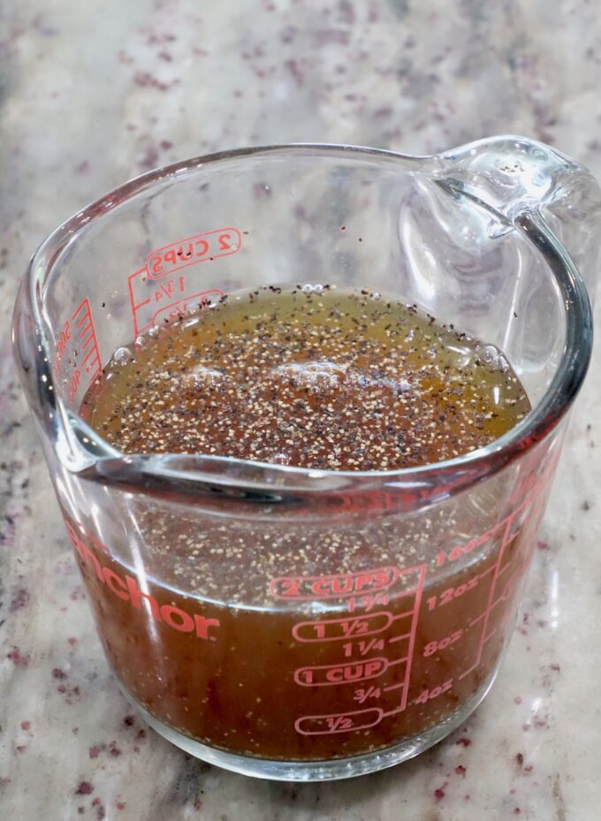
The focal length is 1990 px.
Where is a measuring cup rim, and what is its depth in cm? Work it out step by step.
Position in the image: (346, 480)
Edge pixels: (14, 325), (589, 361)
Apparent size = √((589 − 14)² + (361 − 325)²) = 576 px
Actual size ≈ 11.2 cm
Distance = focal length × actual size ÷ apparent size = 1990 × 11.2 ÷ 576 = 38.7 cm
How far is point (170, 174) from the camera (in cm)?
45.1
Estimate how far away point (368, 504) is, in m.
0.366
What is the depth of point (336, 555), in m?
0.393
